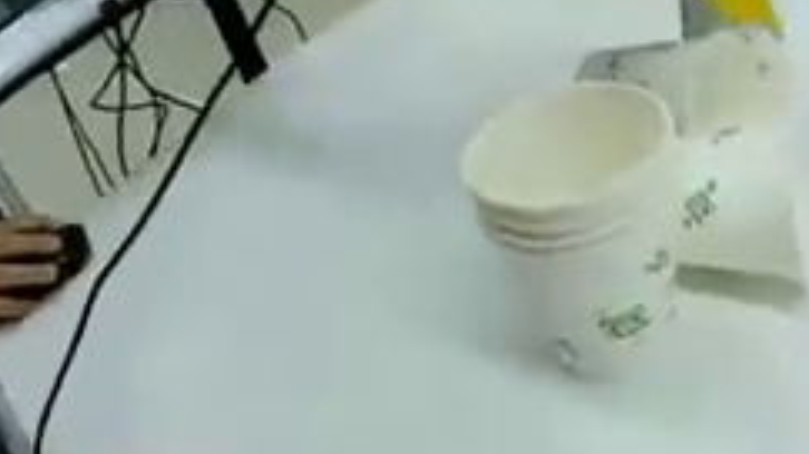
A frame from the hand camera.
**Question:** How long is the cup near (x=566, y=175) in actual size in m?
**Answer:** 0.10

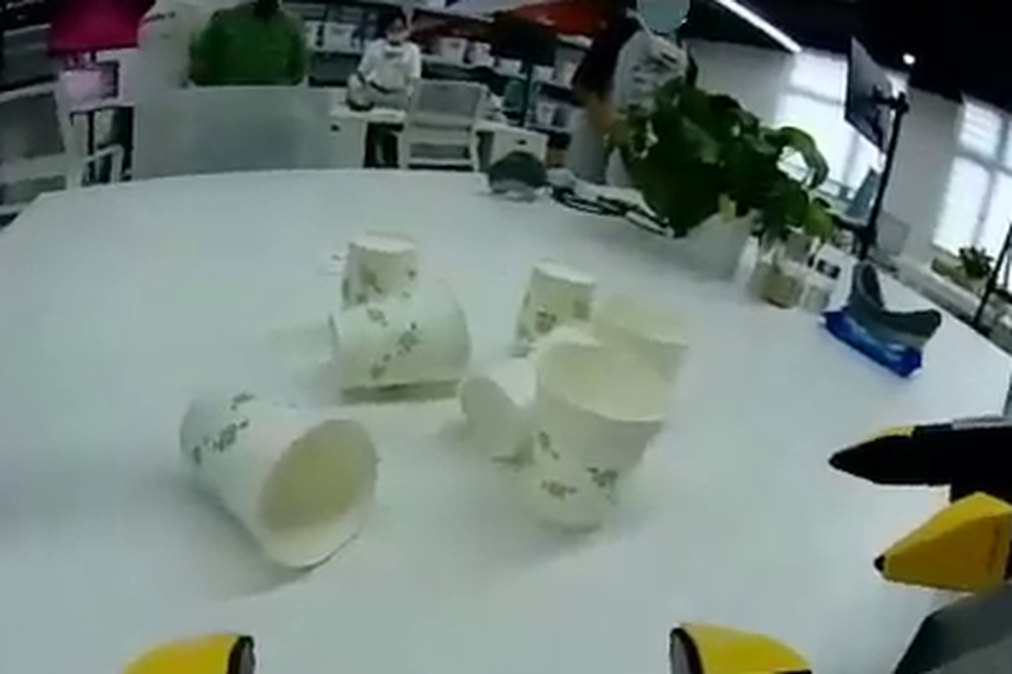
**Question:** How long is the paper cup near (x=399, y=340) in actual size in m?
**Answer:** 0.09

